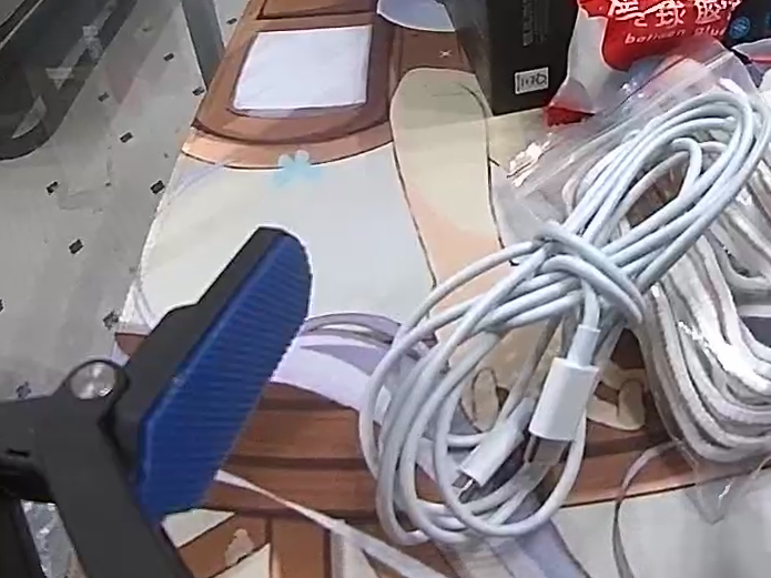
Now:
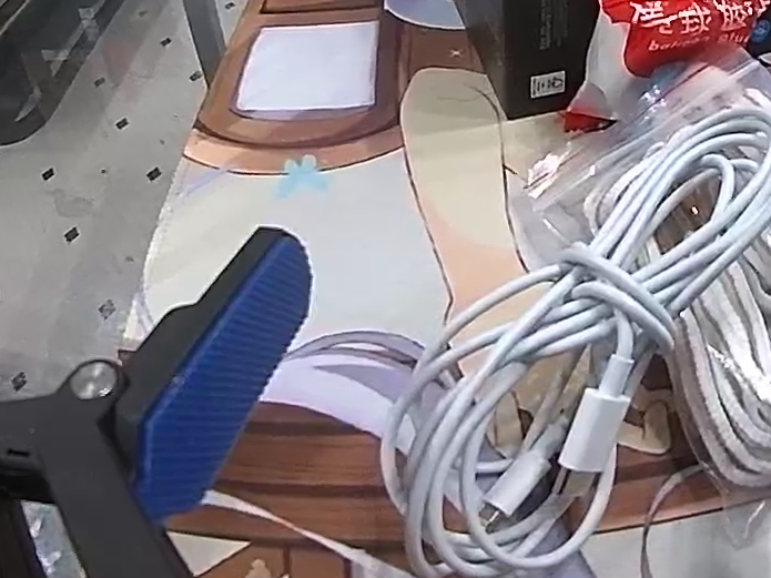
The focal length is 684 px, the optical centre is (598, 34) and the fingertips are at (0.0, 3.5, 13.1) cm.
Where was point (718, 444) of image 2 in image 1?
[688, 418]
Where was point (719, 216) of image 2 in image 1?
[685, 194]
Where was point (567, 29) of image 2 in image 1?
[549, 26]
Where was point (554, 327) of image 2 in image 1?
[524, 299]
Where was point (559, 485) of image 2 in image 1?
[529, 453]
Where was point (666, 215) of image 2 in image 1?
[638, 197]
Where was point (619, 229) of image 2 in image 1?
[591, 208]
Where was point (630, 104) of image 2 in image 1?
[610, 97]
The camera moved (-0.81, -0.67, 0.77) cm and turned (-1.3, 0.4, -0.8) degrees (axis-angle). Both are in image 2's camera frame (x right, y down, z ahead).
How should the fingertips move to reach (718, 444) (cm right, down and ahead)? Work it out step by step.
Same point in image 1: (688, 418)
Lens distortion: too large to triangulate
Estimated depth: about 12.6 cm
Right of the camera: about 2.6 cm
Down from the camera: about 8.8 cm
From the fingertips = (right, down, depth) - fingertips = (2.6, 8.8, 12.6) - (0.0, 3.5, 13.1) = (2.6, 5.3, -0.5) cm
Between the fingers? no
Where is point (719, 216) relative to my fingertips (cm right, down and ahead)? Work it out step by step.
Same point in image 1: (685, 194)
Lens distortion: small
With the camera's turn undone = (685, 194) rotated by (1.3, -0.4, 0.8) degrees = (678, 179)
Shift in x = 678 - 719 = -41 px
Pixels from centre = 678 - 598 = 80 px
Depth = (focal length * move right - pixels from centre * move ahead) / shift = (684 * (-0.81) - 80 * 0.77) / (-41) = (-554.04 - 61.6) / (-41) = -615.64 / (-41) = 15.0 cm
Right of the camera: about 2.8 cm
Down from the camera: about 4.1 cm
From the fingertips = (right, down, depth) - fingertips = (2.8, 4.1, 15.0) - (0.0, 3.5, 13.1) = (2.8, 0.6, 1.9) cm
Between the fingers? no
